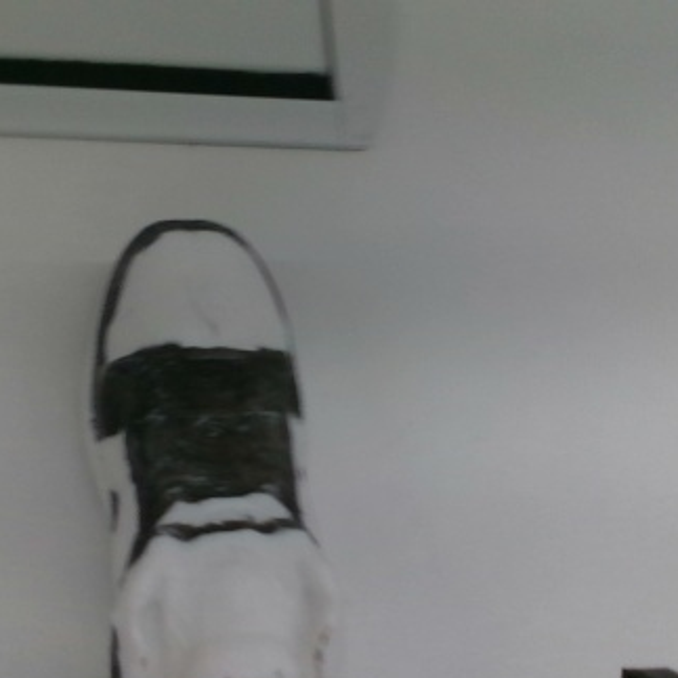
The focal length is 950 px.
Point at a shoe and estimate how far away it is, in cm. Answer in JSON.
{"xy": [225, 588], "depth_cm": 18.8}
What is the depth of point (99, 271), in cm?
26.4
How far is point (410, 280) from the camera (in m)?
0.28
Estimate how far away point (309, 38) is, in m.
0.29
